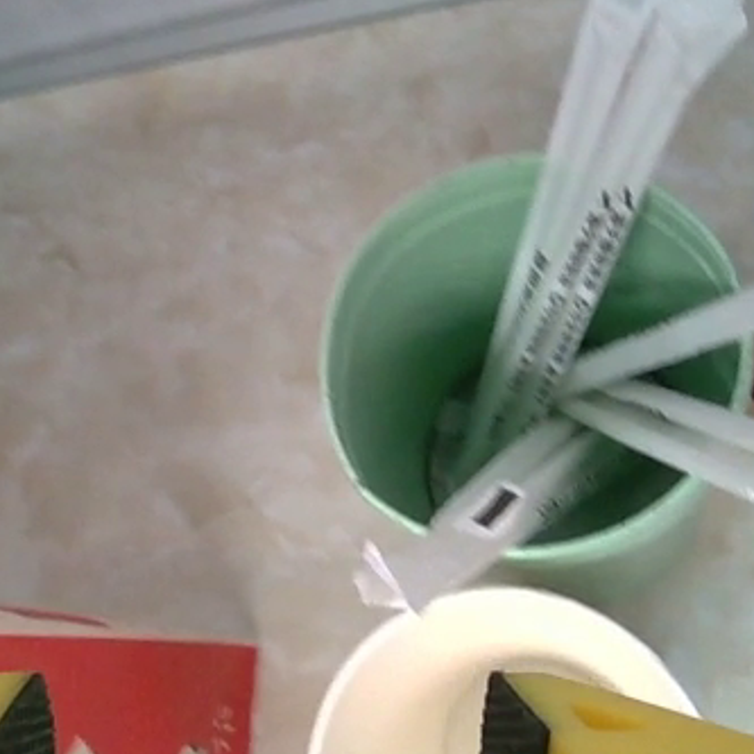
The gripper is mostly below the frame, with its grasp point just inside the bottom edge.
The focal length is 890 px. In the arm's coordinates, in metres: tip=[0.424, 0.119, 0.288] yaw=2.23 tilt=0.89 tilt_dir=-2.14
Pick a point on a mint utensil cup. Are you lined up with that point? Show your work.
Mint utensil cup: pixel (410, 338)
Going straight down, the gripper lands at: (541, 720)
Gap right in the picture ≈ -0.021 m
Gap up in the picture ≈ 0.120 m
Picture right, in the arm's axes = (cos(yaw), sin(yaw)) = (cos(2.23), sin(2.23)) = (-0.612, 0.790)
Picture up, in the arm's axes = (-sin(yaw), cos(yaw)) = (-0.790, -0.612)
Move = gap right × picture right + gap up × picture up = -0.021 × (-0.612, 0.790) + 0.120 × (-0.790, -0.612) = (-0.082, -0.090) m
New position = tip + move = (0.424, 0.119) + (-0.082, -0.090) = (0.342, 0.029) m
Distance to move = √((-0.082)² + (-0.090)²) = 0.122 m
Lined up (within 0.02 m)? 0.122 ≥ 0.02, so no
